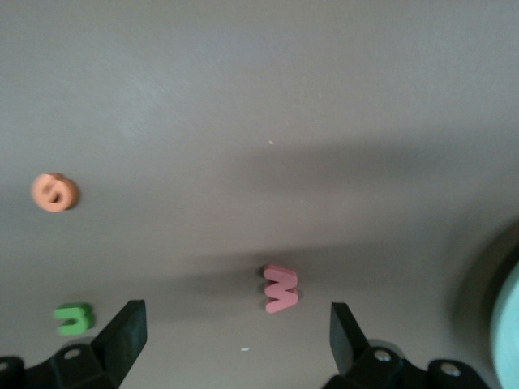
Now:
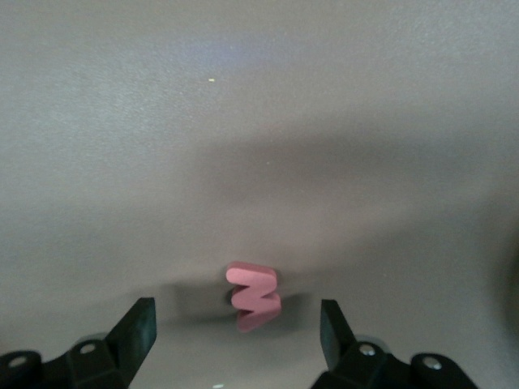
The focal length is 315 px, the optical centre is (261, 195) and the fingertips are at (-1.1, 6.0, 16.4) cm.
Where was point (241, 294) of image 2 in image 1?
[271, 287]
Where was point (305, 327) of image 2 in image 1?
[321, 310]
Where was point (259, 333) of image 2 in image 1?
[282, 314]
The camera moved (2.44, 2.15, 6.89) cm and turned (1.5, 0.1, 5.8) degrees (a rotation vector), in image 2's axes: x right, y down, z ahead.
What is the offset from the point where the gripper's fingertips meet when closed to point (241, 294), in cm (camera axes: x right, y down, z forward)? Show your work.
Same point in image 1: (271, 287)
Lens distortion: small
Without the rotation = (271, 287) rotated by (-1.5, -0.1, -5.8) degrees = (280, 295)
Disparity in x = 280 - 241 = 39 px
Pixels from centre = 280 - 261 = 19 px
Depth = (focal length · move right - pixels from centre · move ahead) / disparity = (315 · 2.44 - 19 · 6.89) / 39 = (768.6 - 130.91) / 39 = 637.69 / 39 = 16.4 cm
Right of the camera = (x - centre x) · depth / focal length = (241 - 261) · 16.4 / 315 = -1.0 cm
Down from the camera = (y - centre y) · depth / focal length = (294 - 195) · 16.4 / 315 = 5.2 cm
From the fingertips = (right, down, depth) - fingertips = (-1.0, 5.2, 16.4) - (-1.1, 6.0, 16.4) = (0.1, -0.8, 0.0) cm
Is that point where the fingertips would close? yes
